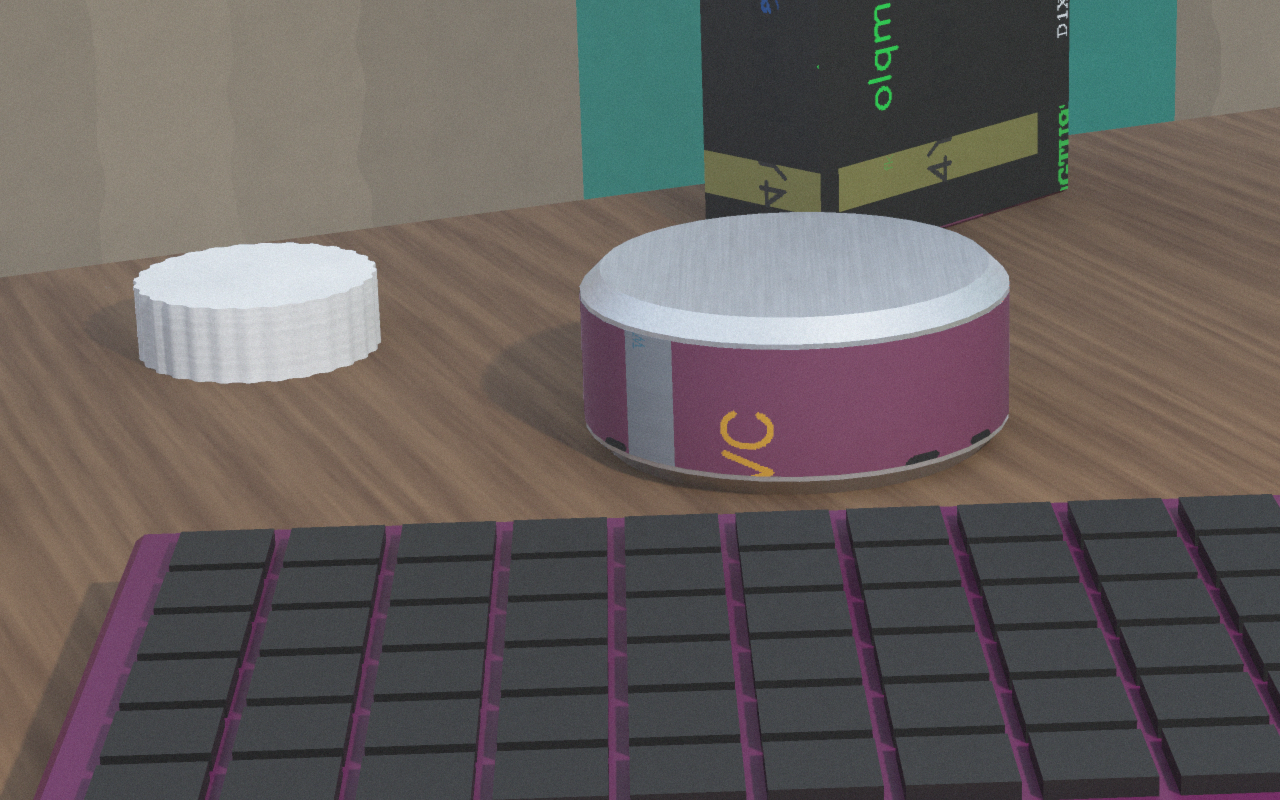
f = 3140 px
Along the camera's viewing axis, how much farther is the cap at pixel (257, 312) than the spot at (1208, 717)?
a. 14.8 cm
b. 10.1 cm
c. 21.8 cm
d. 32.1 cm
c.
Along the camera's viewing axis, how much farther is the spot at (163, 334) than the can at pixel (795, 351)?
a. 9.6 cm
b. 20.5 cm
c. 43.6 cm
a.
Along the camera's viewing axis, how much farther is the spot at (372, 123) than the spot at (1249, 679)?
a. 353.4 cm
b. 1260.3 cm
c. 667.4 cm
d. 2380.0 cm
a.
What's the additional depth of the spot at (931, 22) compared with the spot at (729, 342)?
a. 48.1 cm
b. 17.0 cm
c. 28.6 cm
b.
